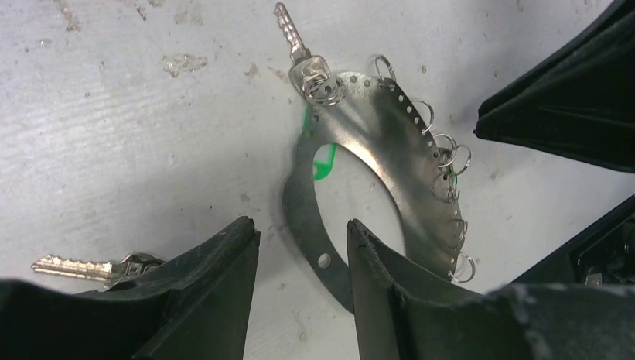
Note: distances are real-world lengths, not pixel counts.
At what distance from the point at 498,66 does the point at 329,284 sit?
0.22m

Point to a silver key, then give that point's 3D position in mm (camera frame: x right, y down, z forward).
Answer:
[298,42], at (-11, -79, 193)

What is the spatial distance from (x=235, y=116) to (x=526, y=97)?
0.16 meters

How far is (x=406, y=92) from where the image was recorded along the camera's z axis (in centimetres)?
23.0

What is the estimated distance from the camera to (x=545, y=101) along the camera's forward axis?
18.6cm

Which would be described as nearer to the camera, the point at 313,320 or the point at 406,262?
the point at 406,262

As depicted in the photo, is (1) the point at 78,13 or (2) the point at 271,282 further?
(2) the point at 271,282

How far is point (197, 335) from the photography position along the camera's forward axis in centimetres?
7.5

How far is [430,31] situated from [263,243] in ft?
0.61

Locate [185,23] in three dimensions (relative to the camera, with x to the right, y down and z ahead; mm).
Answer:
(-66, -78, 165)

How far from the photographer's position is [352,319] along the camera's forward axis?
218mm

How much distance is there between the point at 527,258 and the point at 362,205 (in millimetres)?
188

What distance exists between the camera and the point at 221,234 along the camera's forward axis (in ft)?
0.38

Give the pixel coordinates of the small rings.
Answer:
(449, 159)

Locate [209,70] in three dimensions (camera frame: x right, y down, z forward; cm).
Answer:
(-5.5, -5.6, 17.2)

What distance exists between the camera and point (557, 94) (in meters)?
0.18

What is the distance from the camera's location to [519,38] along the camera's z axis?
0.28 metres

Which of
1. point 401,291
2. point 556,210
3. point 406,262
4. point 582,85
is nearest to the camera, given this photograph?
point 401,291

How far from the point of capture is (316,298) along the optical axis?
0.20 meters

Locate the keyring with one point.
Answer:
(429,106)
